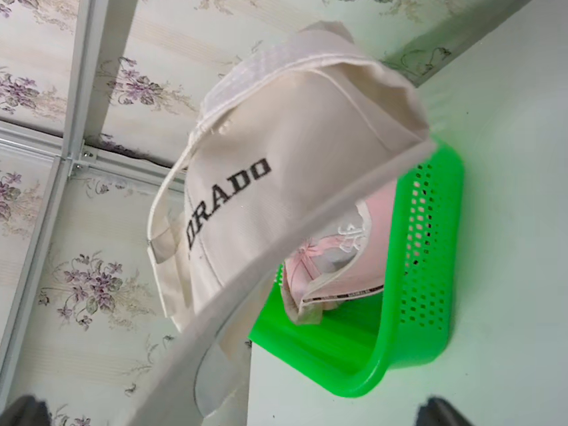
**How far away does the surface at (251, 23) sit from the point where this was shot? A rough figure will do.**
about 52 cm

**How far away does the surface at (397, 57) sit from the point where this was shot? A rough figure will do.**
about 56 cm

**How far away does the surface at (525, 305) sit from the point where this was shot? A rough figure will do.**
about 39 cm

**How far away does the surface at (338, 18) sit from the point where this was shot? A rough figure will do.**
about 51 cm

**How far away does the surface at (61, 359) sit from the point where this was shot? A rough figure will do.**
about 71 cm

